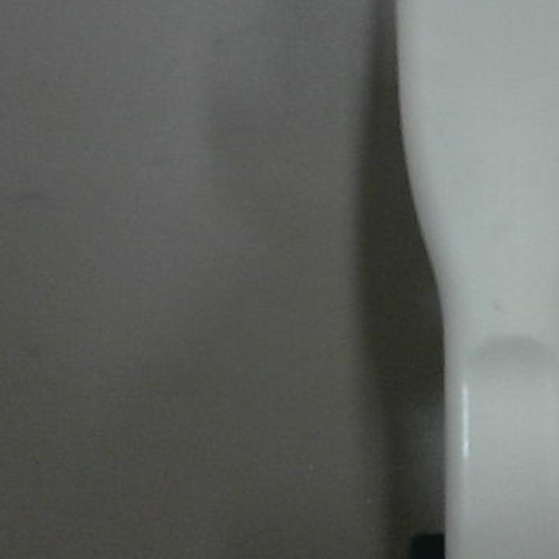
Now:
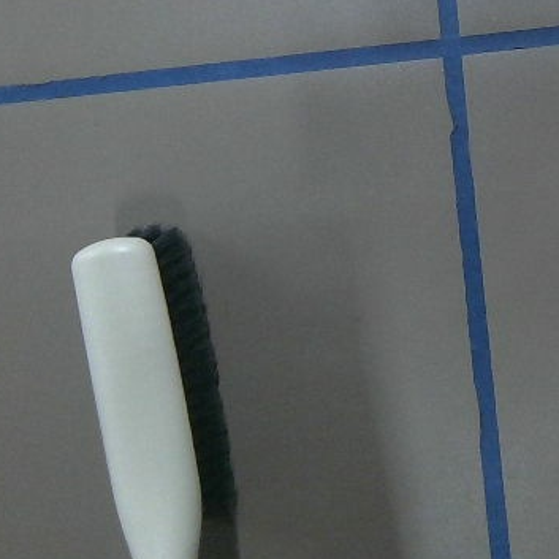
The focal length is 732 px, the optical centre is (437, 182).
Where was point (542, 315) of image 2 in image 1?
out of view
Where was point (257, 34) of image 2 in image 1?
out of view
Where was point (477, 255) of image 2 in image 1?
out of view
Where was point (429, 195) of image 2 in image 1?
out of view
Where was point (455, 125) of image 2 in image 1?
out of view
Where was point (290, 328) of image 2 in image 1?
out of view
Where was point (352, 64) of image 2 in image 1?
out of view
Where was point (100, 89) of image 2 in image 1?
out of view
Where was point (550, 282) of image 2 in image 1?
out of view
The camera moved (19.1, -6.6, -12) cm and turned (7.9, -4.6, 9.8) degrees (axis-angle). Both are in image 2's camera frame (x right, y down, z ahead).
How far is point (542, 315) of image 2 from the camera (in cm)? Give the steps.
In image 1: out of view, so can't triangulate
Estimated depth ~ 38.0 cm
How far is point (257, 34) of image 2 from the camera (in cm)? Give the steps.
In image 1: out of view, so can't triangulate
Estimated depth ~ 39.5 cm
